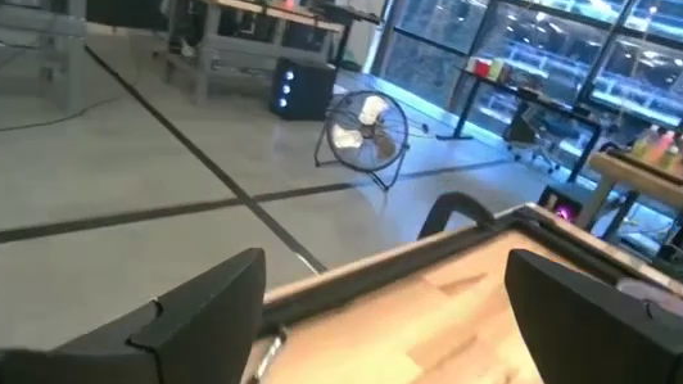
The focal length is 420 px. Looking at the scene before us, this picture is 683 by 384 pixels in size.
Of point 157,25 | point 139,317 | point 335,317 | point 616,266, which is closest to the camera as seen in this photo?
point 139,317

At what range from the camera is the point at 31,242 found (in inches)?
61.73

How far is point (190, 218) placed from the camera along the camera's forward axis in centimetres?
199.7

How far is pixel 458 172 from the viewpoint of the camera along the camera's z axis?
371.3 centimetres

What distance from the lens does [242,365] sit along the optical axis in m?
0.090

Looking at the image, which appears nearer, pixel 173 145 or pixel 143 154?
pixel 143 154

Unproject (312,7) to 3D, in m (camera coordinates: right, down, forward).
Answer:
(-0.248, -1.606, 3.602)

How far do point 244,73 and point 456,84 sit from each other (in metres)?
2.569

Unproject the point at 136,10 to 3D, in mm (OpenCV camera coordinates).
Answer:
(-1822, -1614, 3734)

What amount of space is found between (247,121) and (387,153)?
4.127 ft

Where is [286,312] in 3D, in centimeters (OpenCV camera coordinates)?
(-4.6, 10.2, 35.3)

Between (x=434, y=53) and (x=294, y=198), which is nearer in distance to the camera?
(x=294, y=198)

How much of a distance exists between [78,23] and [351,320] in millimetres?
2828

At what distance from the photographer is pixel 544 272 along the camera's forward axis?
89mm

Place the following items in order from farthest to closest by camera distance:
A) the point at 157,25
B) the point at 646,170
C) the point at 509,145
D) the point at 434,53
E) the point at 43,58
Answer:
the point at 434,53 → the point at 509,145 → the point at 157,25 → the point at 43,58 → the point at 646,170

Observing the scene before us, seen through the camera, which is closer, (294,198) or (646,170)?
(646,170)

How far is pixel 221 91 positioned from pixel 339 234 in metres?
2.383

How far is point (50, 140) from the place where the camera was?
2269mm

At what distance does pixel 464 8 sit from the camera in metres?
4.913

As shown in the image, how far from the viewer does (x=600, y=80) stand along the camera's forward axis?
13.577 feet

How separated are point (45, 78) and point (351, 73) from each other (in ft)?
11.277

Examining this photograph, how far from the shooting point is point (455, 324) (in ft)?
1.354

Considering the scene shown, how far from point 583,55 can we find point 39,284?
15.798ft
